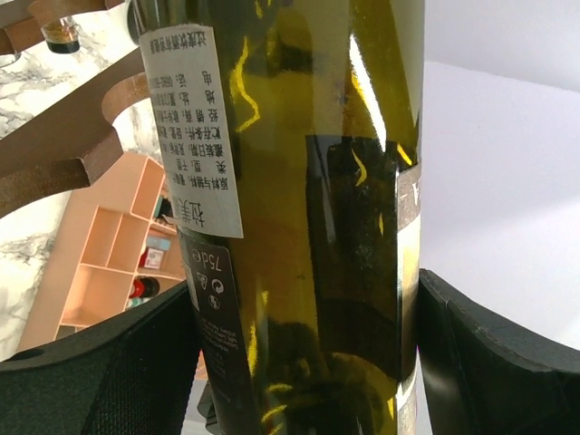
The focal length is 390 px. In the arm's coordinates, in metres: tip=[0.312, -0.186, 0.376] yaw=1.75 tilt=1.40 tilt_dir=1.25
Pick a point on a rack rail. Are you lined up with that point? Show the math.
Rack rail: at (28, 181)
Where the gripper would land if it went straight down: (16, 215)
Gap right in the picture ~ 0.014 m
Gap up in the picture ~ 0.006 m
Picture right, in the arm's axes = (cos(yaw), sin(yaw)) = (cos(1.75), sin(1.75)) = (-0.178, 0.984)
Picture up, in the arm's axes = (-sin(yaw), cos(yaw)) = (-0.984, -0.178)
Move = gap right * picture right + gap up * picture up = 0.014 * (-0.178, 0.984) + 0.006 * (-0.984, -0.178) = (-0.008, 0.013) m
Goal = tip + move = (0.312, -0.186) + (-0.008, 0.013) = (0.304, -0.173) m
Length of the move = sqrt((-0.008)**2 + 0.013**2) = 0.015 m
Lined up (within 0.02 m)? 0.015 < 0.02, so yes
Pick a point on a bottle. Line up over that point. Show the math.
Bottle: at (318, 227)
Where the gripper would land if it went straight down: (16, 215)
Gap right in the picture ~ 0.006 m
Gap up in the picture ~ 0.067 m (as if seen from straight overhead; perspective puts the point's pixel below the landing spot)
Picture right, in the arm's axes = (cos(yaw), sin(yaw)) = (cos(1.75), sin(1.75)) = (-0.178, 0.984)
Picture up, in the arm's axes = (-sin(yaw), cos(yaw)) = (-0.984, -0.178)
Move = gap right * picture right + gap up * picture up = 0.006 * (-0.178, 0.984) + 0.067 * (-0.984, -0.178) = (-0.067, -0.006) m
Goal = tip + move = (0.312, -0.186) + (-0.067, -0.006) = (0.245, -0.192) m
Length of the move = sqrt((-0.067)**2 + (-0.006)**2) = 0.067 m
Lined up to begin with (within 0.02 m)? 0.067 >= 0.02, so no
